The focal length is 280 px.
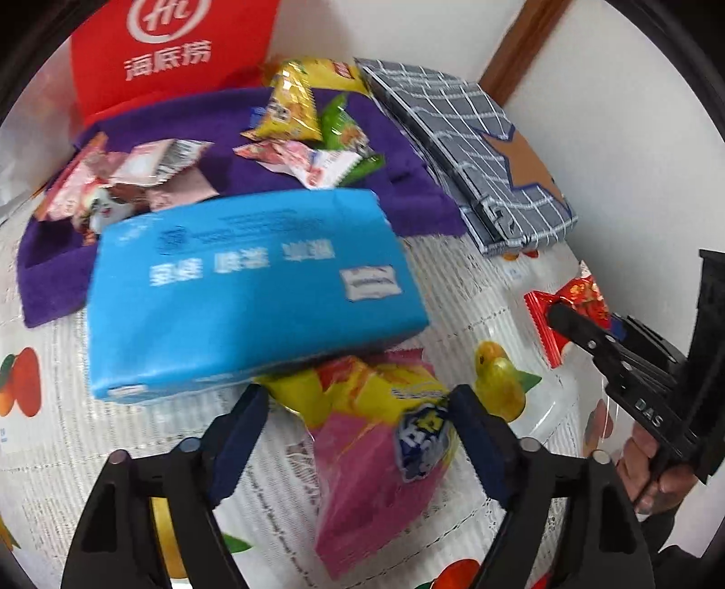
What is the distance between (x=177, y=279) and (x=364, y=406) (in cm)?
8.7

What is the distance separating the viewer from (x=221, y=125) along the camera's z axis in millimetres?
216

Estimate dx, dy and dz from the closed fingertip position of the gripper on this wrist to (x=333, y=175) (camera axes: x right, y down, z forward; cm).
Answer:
(-1.5, -12.3, 2.9)

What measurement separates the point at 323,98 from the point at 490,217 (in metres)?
0.229

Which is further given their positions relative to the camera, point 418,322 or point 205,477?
point 418,322

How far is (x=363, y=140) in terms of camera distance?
0.643 ft

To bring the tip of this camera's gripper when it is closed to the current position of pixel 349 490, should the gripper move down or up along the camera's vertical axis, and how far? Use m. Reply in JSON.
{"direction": "down", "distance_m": 0.024}

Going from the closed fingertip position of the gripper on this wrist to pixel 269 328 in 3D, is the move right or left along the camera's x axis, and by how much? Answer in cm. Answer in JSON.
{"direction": "left", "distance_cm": 3.2}

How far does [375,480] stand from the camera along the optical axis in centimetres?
8.1

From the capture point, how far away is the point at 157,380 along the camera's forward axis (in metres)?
0.081

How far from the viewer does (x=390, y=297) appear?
0.121m

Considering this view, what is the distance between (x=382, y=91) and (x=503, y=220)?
8.09 inches

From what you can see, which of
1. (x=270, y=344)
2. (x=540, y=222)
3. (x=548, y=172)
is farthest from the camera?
(x=548, y=172)

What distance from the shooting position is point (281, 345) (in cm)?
10.0

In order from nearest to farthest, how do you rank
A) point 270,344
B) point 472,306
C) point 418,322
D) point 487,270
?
point 270,344 → point 418,322 → point 472,306 → point 487,270

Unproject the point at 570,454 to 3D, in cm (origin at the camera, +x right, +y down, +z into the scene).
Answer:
(19.9, 13.1, 17.8)

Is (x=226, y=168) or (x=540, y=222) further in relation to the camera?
(x=540, y=222)

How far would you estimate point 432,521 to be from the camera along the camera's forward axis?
13.0 centimetres

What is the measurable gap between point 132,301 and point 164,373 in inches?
1.27

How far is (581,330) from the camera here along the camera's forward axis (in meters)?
0.130

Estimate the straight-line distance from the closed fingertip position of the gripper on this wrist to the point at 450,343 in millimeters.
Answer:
90

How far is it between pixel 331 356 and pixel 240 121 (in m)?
0.272

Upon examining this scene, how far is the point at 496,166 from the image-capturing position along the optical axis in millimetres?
300

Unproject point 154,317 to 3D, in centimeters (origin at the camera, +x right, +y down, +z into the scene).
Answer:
(-7.7, 0.1, 8.6)

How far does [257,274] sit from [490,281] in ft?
0.660

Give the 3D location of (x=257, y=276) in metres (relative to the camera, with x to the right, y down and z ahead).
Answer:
(-0.039, -0.015, 0.104)

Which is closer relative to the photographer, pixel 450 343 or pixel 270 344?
pixel 270 344
